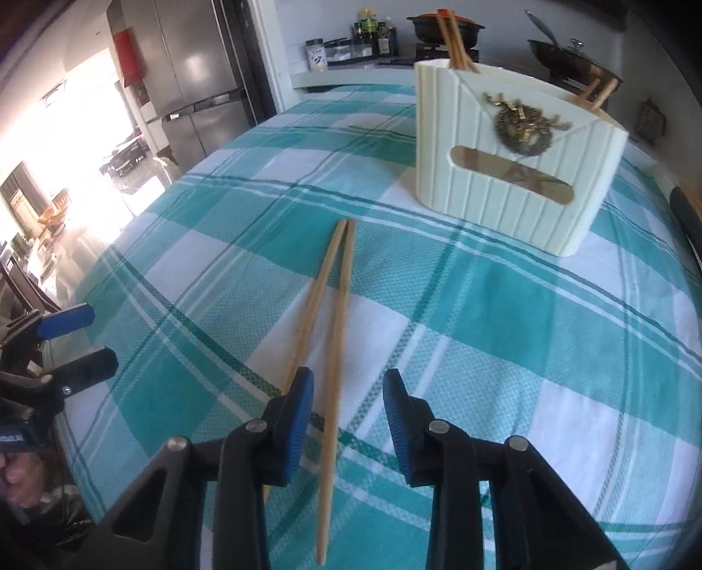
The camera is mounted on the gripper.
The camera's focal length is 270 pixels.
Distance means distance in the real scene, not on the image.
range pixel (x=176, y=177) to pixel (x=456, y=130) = 195.6 centimetres.
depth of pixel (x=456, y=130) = 14.6 centimetres.
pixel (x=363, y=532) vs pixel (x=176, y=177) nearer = Pixel (x=363, y=532).
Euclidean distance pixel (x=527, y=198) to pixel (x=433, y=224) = 8.1 centimetres.
